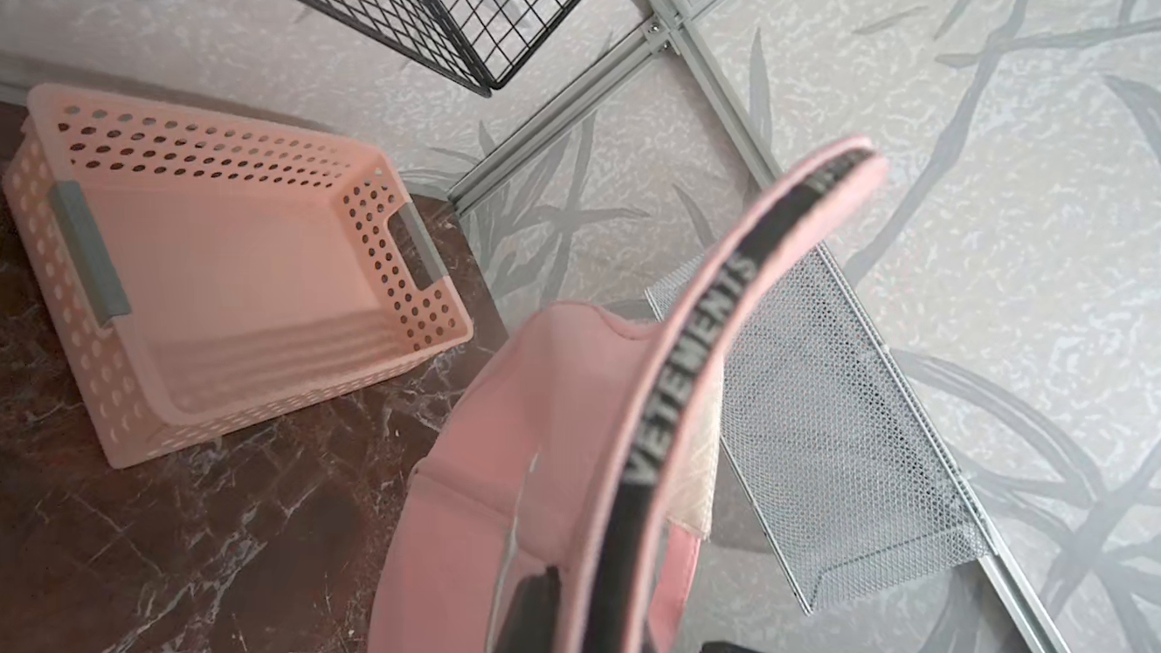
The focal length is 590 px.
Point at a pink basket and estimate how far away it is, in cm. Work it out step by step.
Location: (231, 252)
Endpoints: (44, 296), (391, 165)
Apparent size = √((391 − 44)² + (296 − 165)²) = 371 px
True size ≈ 30.2 cm
Depth = focal length × true size ÷ apparent size = 590 × 30.2 ÷ 371 = 48.0 cm
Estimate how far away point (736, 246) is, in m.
0.066
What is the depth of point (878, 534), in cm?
61.9
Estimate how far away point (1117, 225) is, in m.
0.572
